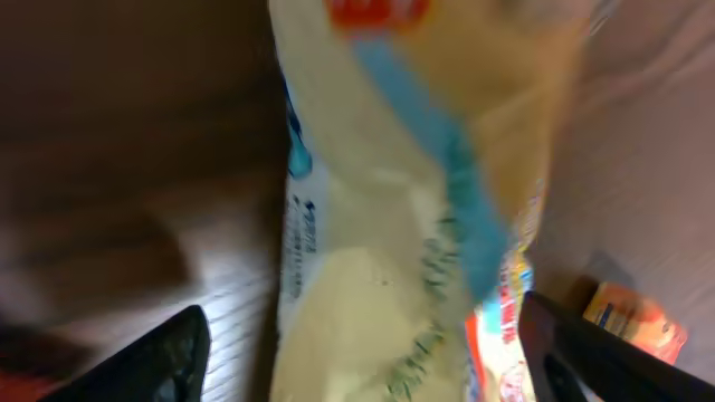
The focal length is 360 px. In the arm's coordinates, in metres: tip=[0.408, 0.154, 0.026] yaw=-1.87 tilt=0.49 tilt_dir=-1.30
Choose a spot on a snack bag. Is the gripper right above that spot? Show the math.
Snack bag: at (621, 312)
Spot straight below the gripper: (315, 286)
Offset right in the image ≈ 0.154 m
Offset up in the image ≈ -0.034 m
Image right, in the arm's axes = (cos(yaw), sin(yaw)) = (cos(-1.87), sin(-1.87)) = (-0.295, -0.956)
Image up, in the arm's axes = (-sin(yaw), cos(yaw)) = (0.956, -0.295)
Move = offset right × image right + offset up × image up = 0.154 × (-0.295, -0.956) + (-0.034) × (0.956, -0.295) = (-0.078, -0.137) m
Target = tip + move = (0.408, 0.154) + (-0.078, -0.137) = (0.330, 0.017) m
Distance to move = √((-0.078)² + (-0.137)²) = 0.158 m
Lined up (within 0.02 m)? 0.158 ≥ 0.02, so no
